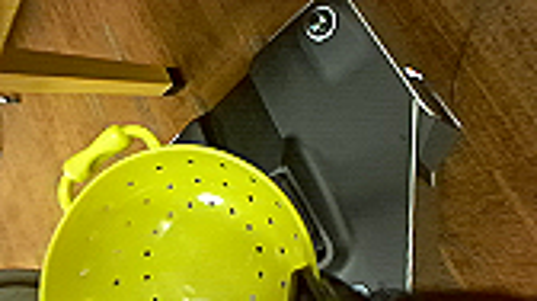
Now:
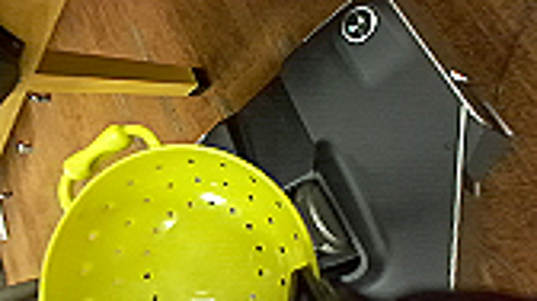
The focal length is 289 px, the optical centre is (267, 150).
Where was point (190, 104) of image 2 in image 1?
[164, 103]
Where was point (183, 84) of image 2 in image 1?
[158, 84]
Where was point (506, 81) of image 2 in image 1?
[459, 78]
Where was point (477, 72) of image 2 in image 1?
[434, 69]
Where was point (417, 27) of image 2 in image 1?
[375, 27]
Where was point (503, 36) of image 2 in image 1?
[456, 36]
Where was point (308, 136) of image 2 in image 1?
[276, 130]
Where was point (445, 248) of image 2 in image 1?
[402, 233]
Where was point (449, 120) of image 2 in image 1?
[402, 113]
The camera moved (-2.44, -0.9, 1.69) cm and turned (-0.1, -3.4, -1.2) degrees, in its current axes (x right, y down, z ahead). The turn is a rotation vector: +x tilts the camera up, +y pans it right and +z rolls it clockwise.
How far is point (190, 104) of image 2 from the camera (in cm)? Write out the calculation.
Match in image 1: (164, 103)
Lens distortion: small
Without the rotation = (164, 103) rotated by (0.1, 3.4, 1.2) degrees = (184, 101)
Disparity in x = 184 - 190 = -6 px, too small to triangulate
Depth by eye ≈ 116.6 cm
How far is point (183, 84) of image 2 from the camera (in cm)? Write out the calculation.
Match in image 1: (158, 84)
Lens distortion: small
Without the rotation = (158, 84) rotated by (0.1, 3.4, 1.2) degrees = (179, 83)
Disparity in x = 179 - 183 = -4 px, too small to triangulate
Depth by eye ≈ 98.2 cm
